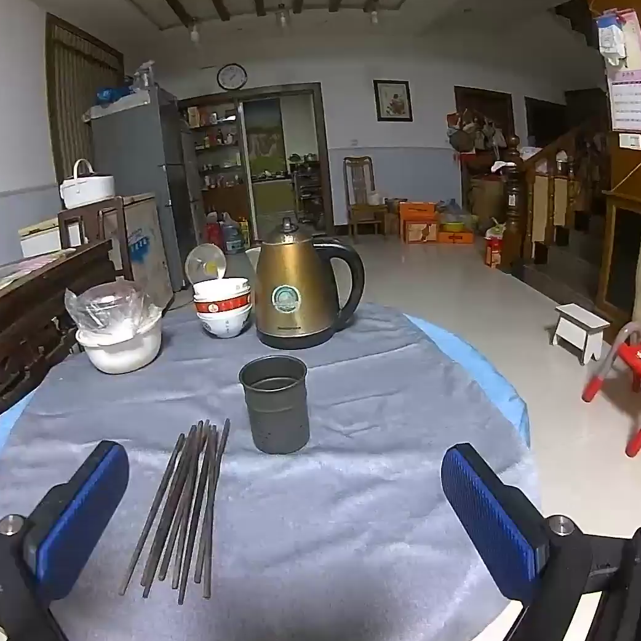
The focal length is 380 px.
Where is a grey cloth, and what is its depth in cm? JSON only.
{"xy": [349, 573], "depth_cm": 29.1}
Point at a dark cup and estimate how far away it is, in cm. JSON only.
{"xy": [280, 403], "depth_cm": 42.2}
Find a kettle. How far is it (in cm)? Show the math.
Location: (298, 312)
Opposite edges: (302, 228), (315, 345)
Span in the image = sqrt((315 - 302)^2 + (345 - 228)^2) = 118 px
Actual span ≈ 21.7 cm
Distance from the camera = focal length * actual span / span in the image = 380 * 21.7 / 118 = 69.9 cm
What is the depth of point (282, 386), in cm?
47.2
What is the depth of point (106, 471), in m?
0.094
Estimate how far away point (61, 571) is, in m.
0.061
